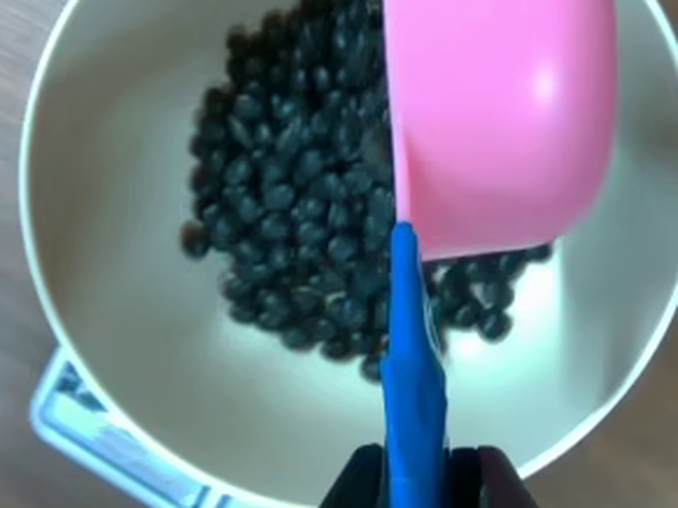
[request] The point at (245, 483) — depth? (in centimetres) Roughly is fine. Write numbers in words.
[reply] nineteen centimetres
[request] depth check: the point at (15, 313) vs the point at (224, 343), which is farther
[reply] the point at (15, 313)
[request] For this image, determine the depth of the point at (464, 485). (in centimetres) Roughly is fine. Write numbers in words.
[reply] eight centimetres
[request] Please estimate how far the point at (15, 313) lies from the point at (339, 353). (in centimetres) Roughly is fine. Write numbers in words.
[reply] fifteen centimetres
